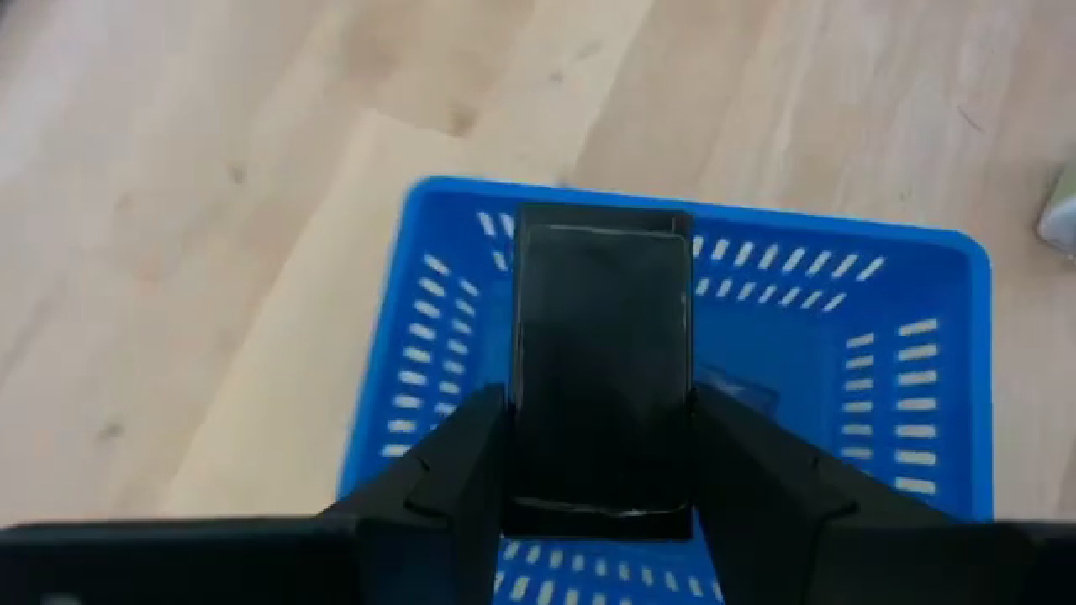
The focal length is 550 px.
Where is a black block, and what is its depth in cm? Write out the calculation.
Pixel: (601, 363)
Opposite edges: (597, 537), (607, 208)
Apparent size = √((607 - 597)² + (537 - 208)²) = 329 px
True size ≈ 5.9 cm
Depth = focal length × true size / apparent size = 550 × 5.9 / 329 = 9.9 cm
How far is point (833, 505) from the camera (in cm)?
6.1
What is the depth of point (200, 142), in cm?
24.3
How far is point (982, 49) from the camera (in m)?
0.21
